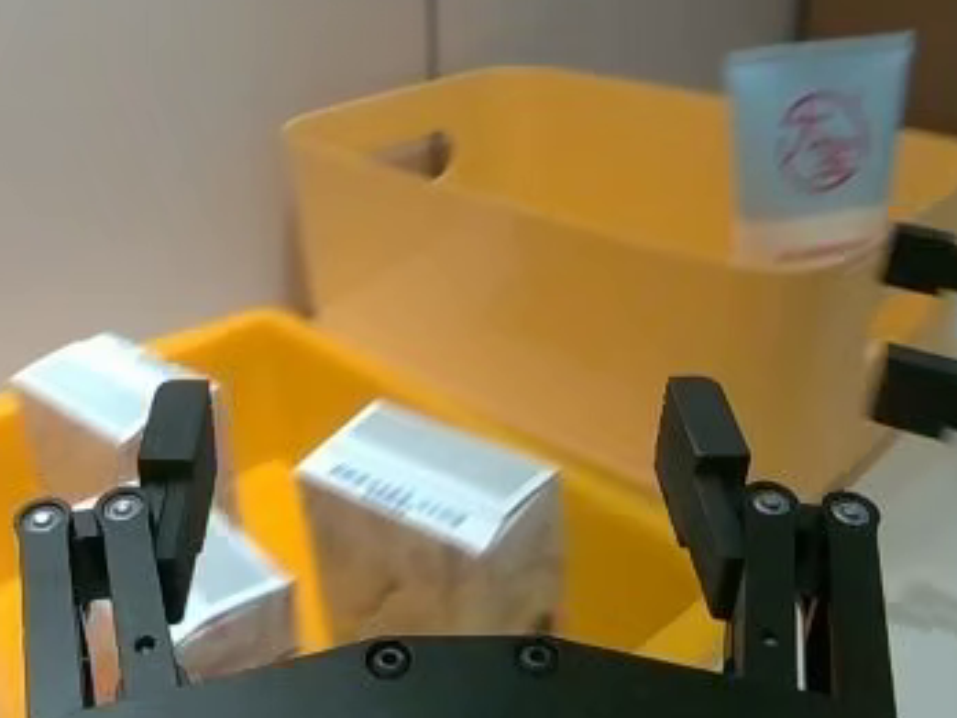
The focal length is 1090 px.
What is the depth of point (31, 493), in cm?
39.5
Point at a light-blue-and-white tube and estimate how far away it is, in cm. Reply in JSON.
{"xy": [818, 108], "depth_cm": 41.1}
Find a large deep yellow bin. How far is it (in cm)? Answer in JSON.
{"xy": [518, 226], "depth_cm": 43.5}
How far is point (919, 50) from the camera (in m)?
0.869
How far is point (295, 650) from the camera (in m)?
0.250
